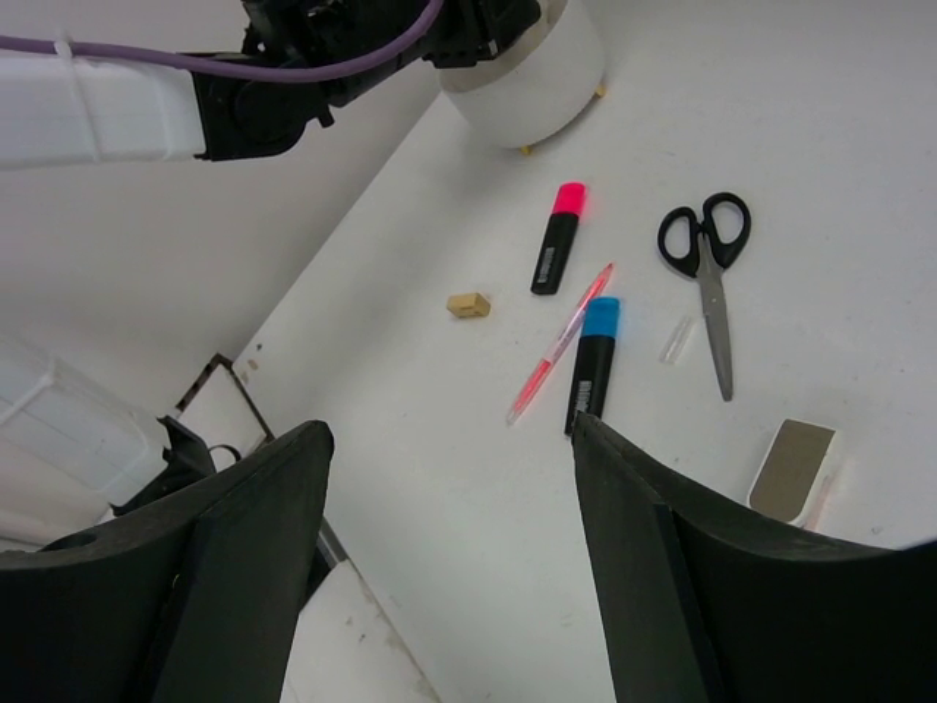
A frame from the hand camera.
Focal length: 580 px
[request] Taking min over x of the image's centre point and the scissors, which would be picked, the centre or the object?
[reply] the centre
[request] Hooking the scissors and towing it rightward across the picture would take it which way, away from the centre or toward the centre?
[reply] away from the centre
